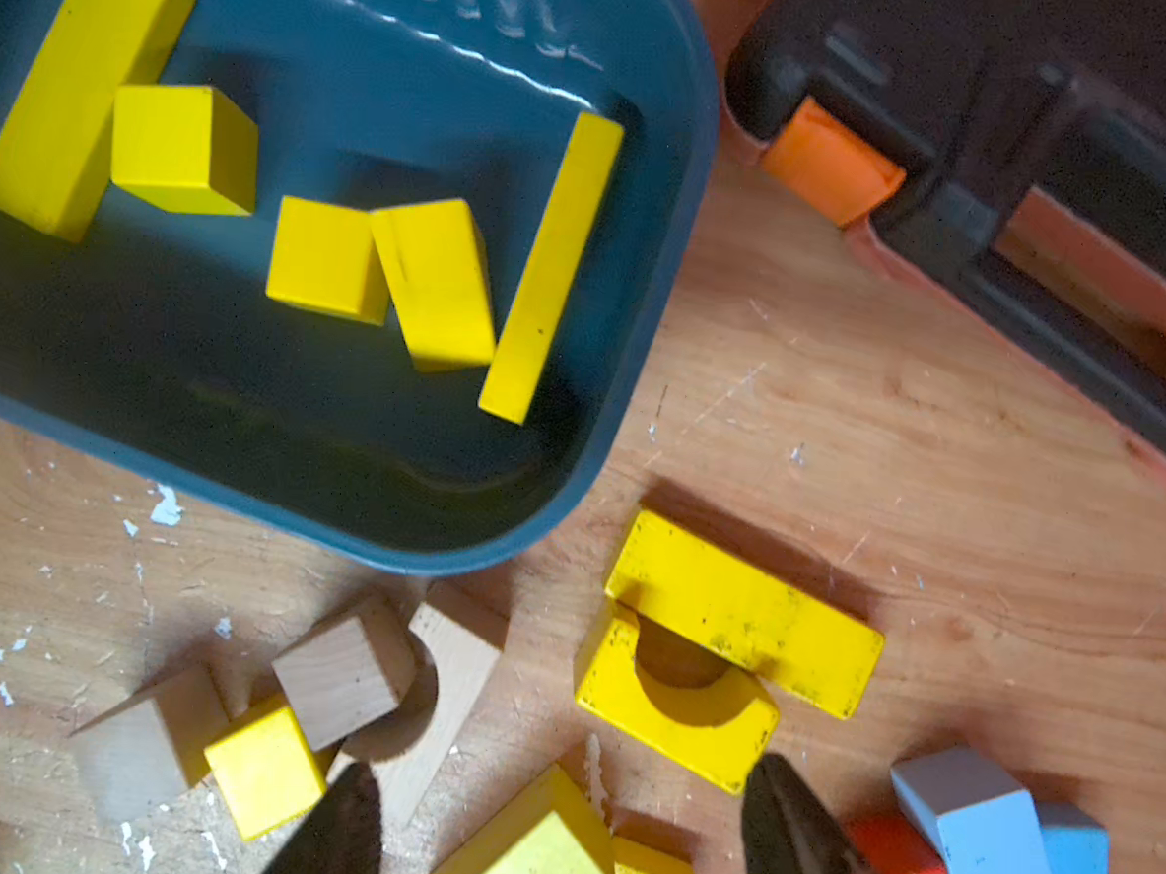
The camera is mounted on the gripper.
- Stitching this image onto the right end of a panorama, would the paler yellow block at <782, 635> sit nearer the stitch line than the far edge? Answer in JSON.
- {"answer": "no"}
- Of the two upright gridlines in a rule-of-thirds overlay, which one, right or left, is more distant from the red block at <887, 840>? Answer in JSON.
- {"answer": "left"}
- Sweeping the yellow bar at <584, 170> farther from the paler yellow block at <782, 635>: fingers go on which side of the yellow bar, left or right, in the camera view? Answer in JSON.
- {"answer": "right"}
- Suppose the red block at <887, 840> is dragged straight away from the yellow bar. Which way does it move in the camera's view, left or right? Answer in JSON.
- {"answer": "right"}
- Which of the yellow bar or the paler yellow block at <782, 635> survives longer if the picture is cropped upward from its bottom? Answer in JSON.
- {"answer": "the yellow bar"}
